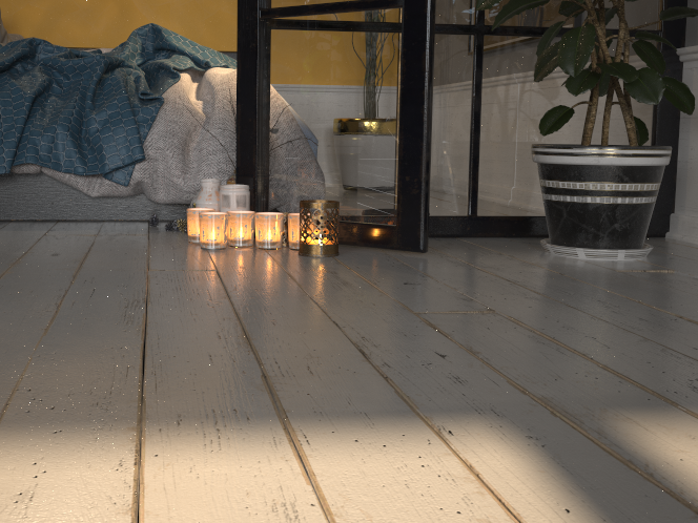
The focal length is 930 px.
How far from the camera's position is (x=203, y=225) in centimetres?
246

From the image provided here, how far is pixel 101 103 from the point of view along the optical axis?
3.08m

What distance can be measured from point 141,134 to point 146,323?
1.62 m

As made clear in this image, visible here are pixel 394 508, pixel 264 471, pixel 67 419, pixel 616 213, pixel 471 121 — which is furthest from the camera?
pixel 471 121

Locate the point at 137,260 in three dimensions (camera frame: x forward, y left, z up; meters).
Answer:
(2.25, 0.52, 0.00)

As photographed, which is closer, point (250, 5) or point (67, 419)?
point (67, 419)

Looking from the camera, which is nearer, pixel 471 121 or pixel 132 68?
pixel 471 121

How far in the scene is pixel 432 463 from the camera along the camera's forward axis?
3.01 ft

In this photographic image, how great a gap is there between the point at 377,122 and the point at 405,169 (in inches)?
6.1

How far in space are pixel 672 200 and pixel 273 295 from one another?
1.72 metres

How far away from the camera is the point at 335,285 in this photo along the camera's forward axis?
197cm

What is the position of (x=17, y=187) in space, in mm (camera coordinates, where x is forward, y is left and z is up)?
(3101, 1134, 253)

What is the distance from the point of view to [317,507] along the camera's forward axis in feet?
2.64

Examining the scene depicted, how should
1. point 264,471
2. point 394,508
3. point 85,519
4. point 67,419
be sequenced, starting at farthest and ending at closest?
1. point 67,419
2. point 264,471
3. point 394,508
4. point 85,519

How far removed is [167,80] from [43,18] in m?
2.22

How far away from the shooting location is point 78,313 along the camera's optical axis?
1.59 metres

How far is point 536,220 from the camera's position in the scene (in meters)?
2.96

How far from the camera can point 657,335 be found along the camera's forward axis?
61.3 inches

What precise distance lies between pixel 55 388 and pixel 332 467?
1.38ft

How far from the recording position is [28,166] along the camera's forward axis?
299 cm

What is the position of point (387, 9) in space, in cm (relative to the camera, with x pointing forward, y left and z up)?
(244, -10, 66)

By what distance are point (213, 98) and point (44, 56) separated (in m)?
0.67

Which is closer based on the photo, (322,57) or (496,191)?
(322,57)
